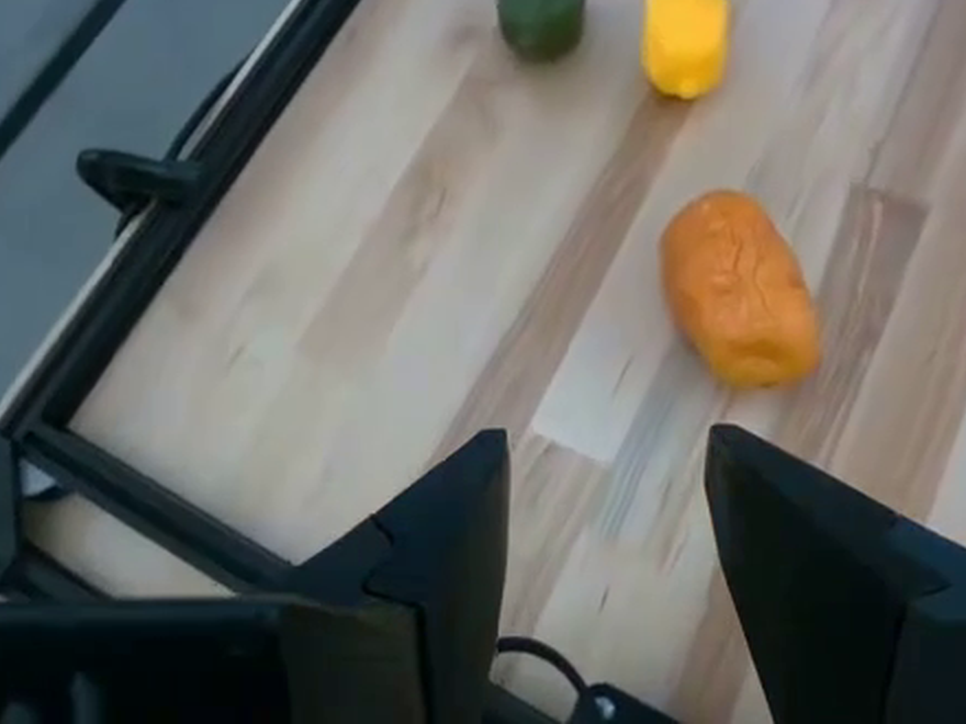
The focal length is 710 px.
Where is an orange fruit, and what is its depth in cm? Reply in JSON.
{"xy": [732, 273], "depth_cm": 30.0}
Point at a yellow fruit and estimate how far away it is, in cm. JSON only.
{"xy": [688, 3], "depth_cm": 36.1}
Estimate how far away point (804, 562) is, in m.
0.074
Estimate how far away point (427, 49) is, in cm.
43.2
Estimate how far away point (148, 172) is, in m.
0.390
